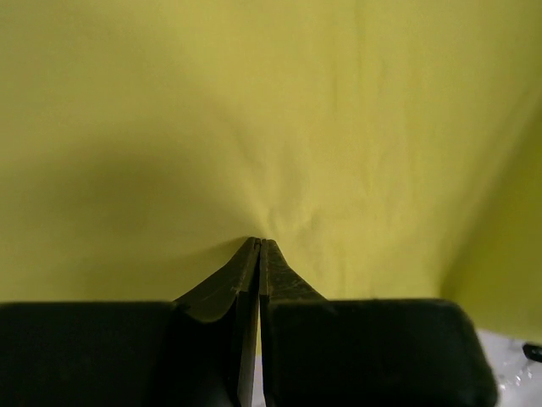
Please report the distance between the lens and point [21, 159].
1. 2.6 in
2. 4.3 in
2. 4.3 in
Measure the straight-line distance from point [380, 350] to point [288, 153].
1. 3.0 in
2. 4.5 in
2. 4.5 in
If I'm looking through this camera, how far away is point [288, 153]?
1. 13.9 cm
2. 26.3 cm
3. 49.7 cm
1. 13.9 cm
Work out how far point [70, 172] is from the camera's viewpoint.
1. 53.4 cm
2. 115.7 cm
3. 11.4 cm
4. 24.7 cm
3. 11.4 cm
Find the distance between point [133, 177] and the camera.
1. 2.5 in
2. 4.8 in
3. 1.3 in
2. 4.8 in
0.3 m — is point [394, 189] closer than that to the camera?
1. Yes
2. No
1. Yes
